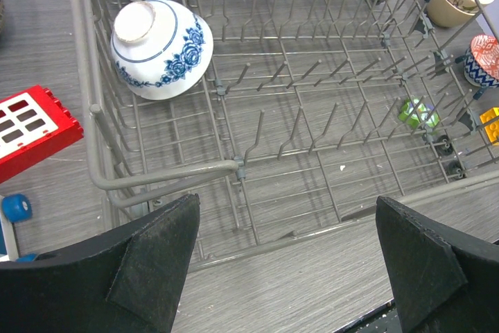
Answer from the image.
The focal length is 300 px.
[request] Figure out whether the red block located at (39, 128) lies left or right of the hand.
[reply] left
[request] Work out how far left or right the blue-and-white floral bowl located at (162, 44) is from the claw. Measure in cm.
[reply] 12.8 left
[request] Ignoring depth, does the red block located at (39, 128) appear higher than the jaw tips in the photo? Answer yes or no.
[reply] yes
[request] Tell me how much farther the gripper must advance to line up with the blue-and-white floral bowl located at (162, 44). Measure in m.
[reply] 0.208
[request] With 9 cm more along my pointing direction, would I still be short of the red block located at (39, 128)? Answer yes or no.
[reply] yes
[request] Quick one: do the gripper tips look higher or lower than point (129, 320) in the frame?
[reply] higher
